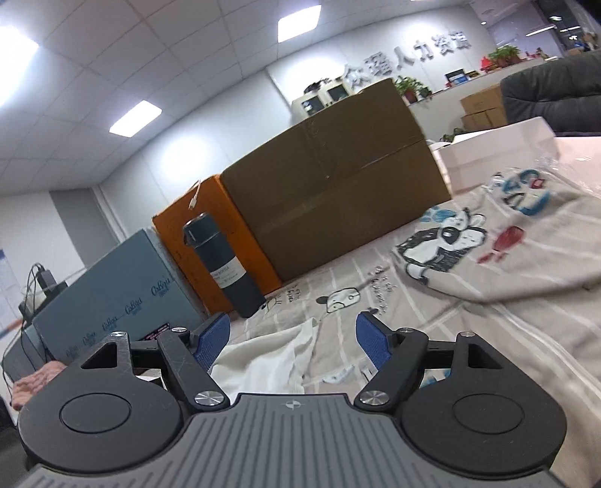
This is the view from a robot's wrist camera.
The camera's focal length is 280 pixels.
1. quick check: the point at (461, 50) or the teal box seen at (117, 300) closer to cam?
teal box seen at (117, 300)
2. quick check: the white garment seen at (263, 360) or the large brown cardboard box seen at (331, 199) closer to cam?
white garment
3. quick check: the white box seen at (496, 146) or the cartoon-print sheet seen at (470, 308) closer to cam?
cartoon-print sheet
